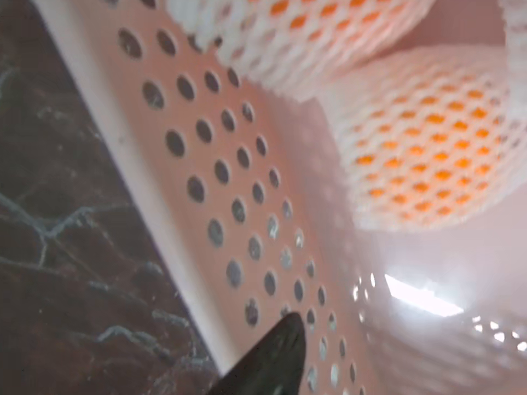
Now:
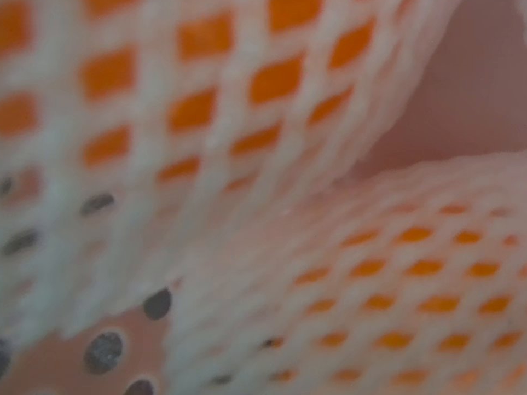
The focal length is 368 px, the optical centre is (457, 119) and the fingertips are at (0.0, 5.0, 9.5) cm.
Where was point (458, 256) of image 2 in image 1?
[464, 86]
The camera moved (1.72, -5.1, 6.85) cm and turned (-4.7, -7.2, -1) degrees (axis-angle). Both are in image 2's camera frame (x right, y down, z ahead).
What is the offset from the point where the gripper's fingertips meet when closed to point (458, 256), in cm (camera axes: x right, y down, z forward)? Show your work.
Same point in image 1: (464, 86)
Lens distortion: small
With the camera's turn undone = (464, 86) rotated by (4.7, 7.2, 1) degrees = (512, 55)
Parallax in y = 55 - 256 = -201 px
Pixels from centre = 55 - 119 = -64 px
Depth = (focal length * move down - pixels from centre * move ahead) / parallax = (368 * (-5.1) - (-64) * 6.85) / (-201) = (-1876.8 - (-438.4)) / (-201) = -1438.4 / (-201) = 7.2 cm
Right of the camera ~ 0.0 cm
Down from the camera ~ 2.5 cm
From the fingertips = (right, down, depth) - fingertips = (0.0, 2.5, 7.2) - (0.0, 5.0, 9.5) = (0.0, -2.5, -2.3) cm
Between the fingers? no
